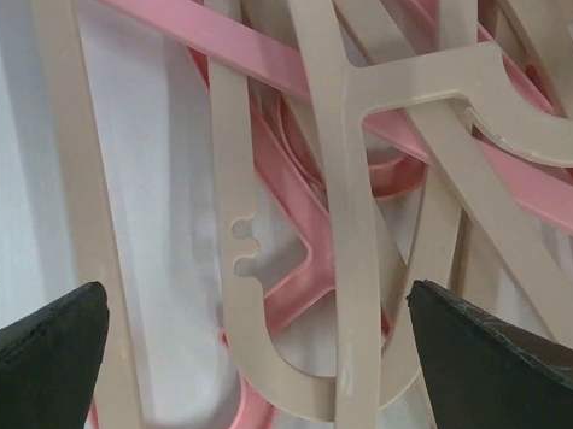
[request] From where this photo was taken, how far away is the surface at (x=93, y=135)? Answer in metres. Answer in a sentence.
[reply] Measured from the camera, the surface at (x=93, y=135) is 0.202 m away.
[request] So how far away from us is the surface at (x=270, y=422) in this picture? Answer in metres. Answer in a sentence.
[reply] In camera coordinates, the surface at (x=270, y=422) has a depth of 0.208 m.
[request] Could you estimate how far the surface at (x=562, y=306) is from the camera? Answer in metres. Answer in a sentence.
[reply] The distance from the camera to the surface at (x=562, y=306) is 0.186 m.
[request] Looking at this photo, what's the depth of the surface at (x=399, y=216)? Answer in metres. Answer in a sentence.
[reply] Relative to the camera, the surface at (x=399, y=216) sits at a depth of 0.228 m.
